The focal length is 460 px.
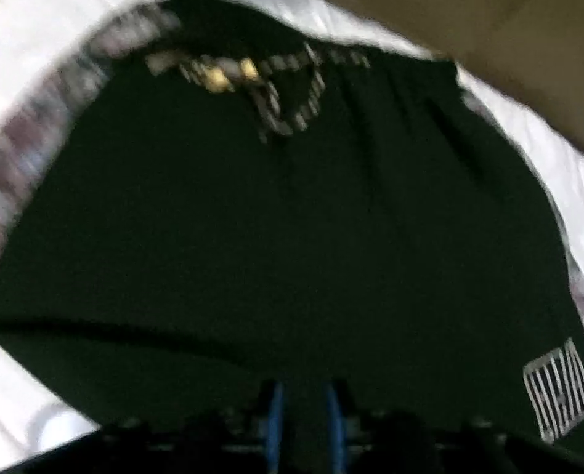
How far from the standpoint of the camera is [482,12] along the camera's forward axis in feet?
1.479

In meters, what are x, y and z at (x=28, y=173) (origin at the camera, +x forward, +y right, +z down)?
(0.242, -0.163, -0.042)

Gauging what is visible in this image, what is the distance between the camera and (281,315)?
0.269m

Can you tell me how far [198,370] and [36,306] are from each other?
0.321 feet

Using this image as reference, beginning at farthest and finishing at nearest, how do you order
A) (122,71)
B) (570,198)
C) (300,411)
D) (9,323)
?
(570,198), (122,71), (300,411), (9,323)

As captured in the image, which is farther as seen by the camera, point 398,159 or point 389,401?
point 398,159

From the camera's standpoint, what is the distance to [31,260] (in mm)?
221

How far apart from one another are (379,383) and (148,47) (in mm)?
289

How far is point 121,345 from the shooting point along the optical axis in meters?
0.230

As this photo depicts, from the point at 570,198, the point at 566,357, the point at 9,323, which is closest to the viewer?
the point at 9,323

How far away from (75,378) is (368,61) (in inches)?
13.16

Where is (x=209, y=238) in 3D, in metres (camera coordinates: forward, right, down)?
(0.273, -0.051, 0.001)

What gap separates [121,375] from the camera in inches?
8.96

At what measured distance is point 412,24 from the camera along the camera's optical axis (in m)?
0.504

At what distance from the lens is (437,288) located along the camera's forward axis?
0.317 meters

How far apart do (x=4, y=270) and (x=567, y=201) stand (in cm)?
53.9

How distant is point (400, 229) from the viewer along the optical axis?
1.056 ft

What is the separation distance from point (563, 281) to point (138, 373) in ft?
1.238

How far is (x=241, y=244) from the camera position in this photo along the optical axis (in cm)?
27.9

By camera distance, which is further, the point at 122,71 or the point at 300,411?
the point at 122,71

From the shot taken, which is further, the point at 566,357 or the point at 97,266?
the point at 566,357

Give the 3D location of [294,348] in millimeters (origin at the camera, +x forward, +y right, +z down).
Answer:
(263, 1, 66)

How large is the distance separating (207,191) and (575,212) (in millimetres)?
417
